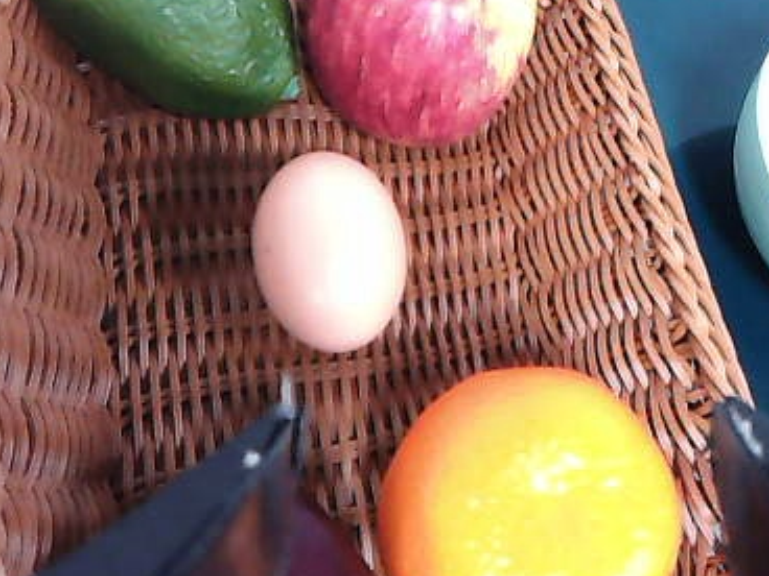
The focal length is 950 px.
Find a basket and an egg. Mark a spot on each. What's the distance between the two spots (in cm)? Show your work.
Basket: at (107, 343), depth ≈ 26.9 cm
Egg: at (331, 245), depth ≈ 26.2 cm
Difference in the image plane ≈ 7.0 cm
Depth difference = 26.9 − 26.2 = 0.7 cm
Straight-line distance = √(difference in the image plane² + depth difference²) = √(7.0² + 0.7²) = 7.0 cm
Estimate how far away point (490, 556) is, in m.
0.223
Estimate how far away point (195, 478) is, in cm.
10.3
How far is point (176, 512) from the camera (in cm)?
9.6
